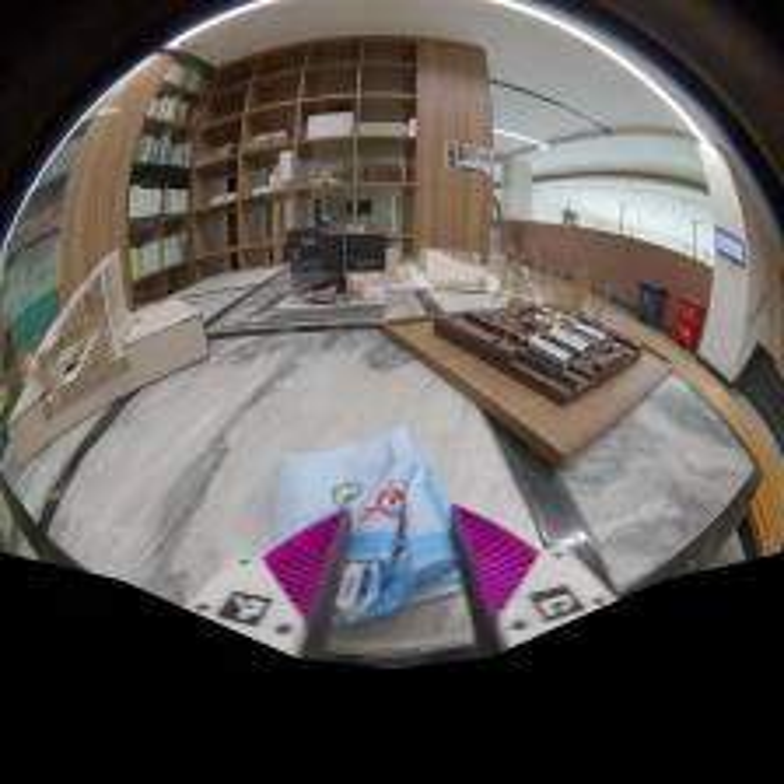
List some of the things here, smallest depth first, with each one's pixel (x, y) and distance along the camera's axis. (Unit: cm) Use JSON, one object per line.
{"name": "wooden board", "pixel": [554, 432], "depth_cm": 31.7}
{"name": "dark brown architectural model", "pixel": [561, 358], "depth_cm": 40.3}
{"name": "white architectural model", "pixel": [439, 267], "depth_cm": 110.8}

